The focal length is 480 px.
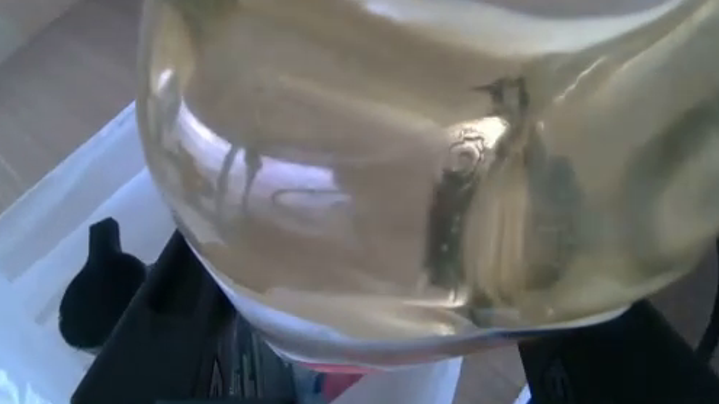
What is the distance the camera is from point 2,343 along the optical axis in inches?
6.13

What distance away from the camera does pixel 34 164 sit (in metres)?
0.392

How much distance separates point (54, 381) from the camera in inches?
6.12

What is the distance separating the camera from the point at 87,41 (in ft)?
1.577

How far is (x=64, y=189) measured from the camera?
24.9cm

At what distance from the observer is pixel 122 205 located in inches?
9.96

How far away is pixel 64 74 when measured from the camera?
45.6cm

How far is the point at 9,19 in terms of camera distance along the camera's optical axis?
1.534 feet

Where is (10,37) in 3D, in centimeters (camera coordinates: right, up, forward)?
(-38.0, 18.0, 47.8)

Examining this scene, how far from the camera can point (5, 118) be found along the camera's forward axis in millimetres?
436
